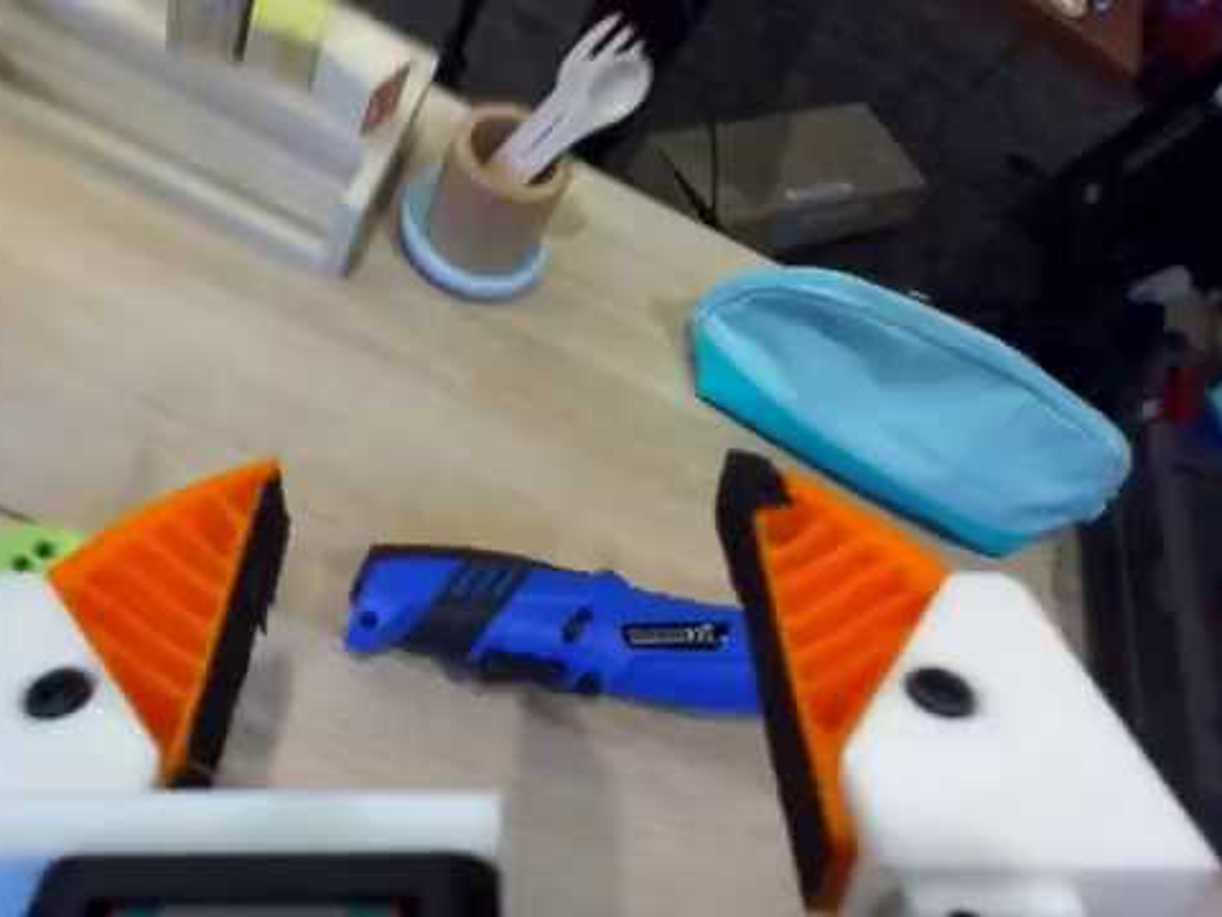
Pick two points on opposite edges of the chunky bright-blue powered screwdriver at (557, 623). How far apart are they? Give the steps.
Physical size ≈ 4.7 cm
Edge pixels: (548, 689), (565, 570)
Size in pixels = √((565 − 548)² + (689 − 570)²) = 120 px
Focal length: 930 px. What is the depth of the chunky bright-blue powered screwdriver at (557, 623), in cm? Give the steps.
Depth = focal length × physical size / size in pixels = 930 × 4.7 / 120 = 36.4 cm
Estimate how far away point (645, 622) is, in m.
0.38
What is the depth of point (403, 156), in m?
0.49
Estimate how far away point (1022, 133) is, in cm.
247.7
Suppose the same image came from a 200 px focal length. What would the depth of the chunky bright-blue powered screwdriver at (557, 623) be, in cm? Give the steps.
Depth = focal length × physical size / size in pixels = 200 × 4.7 / 120 = 7.8 cm
